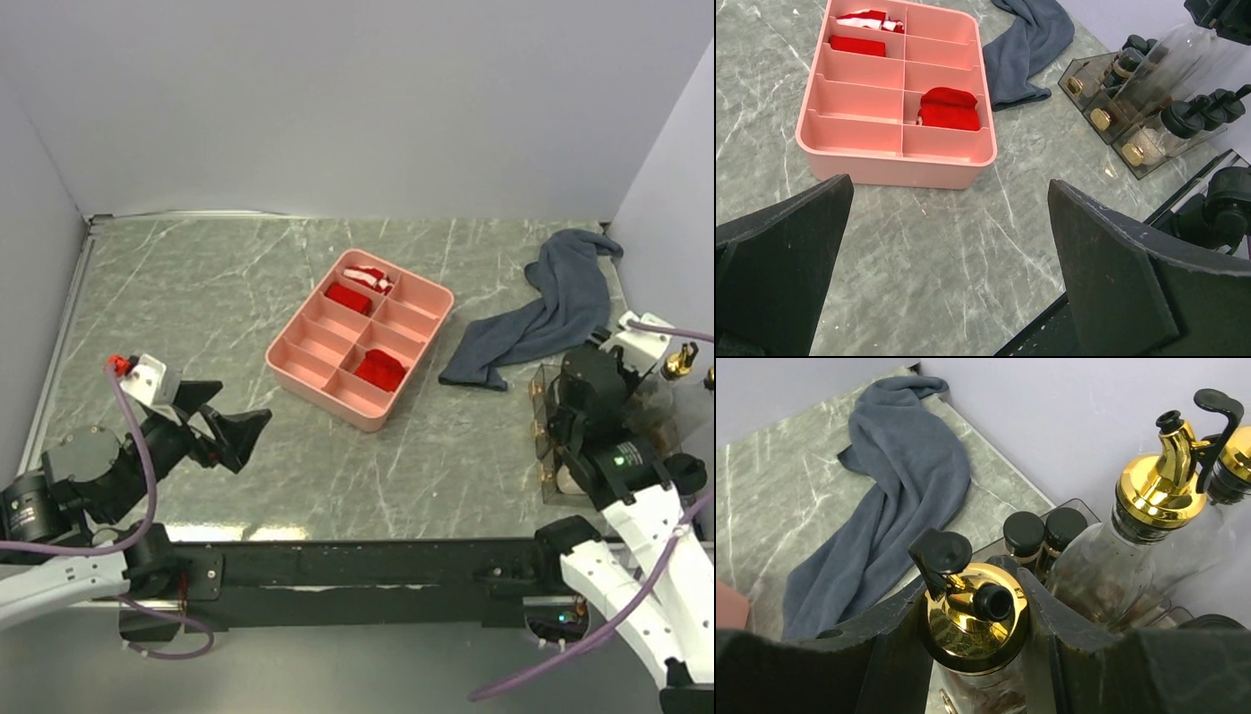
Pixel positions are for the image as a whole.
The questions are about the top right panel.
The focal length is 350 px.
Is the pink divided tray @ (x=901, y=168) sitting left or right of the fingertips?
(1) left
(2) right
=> 1
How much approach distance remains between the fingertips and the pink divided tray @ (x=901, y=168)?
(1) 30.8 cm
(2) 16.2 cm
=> 2
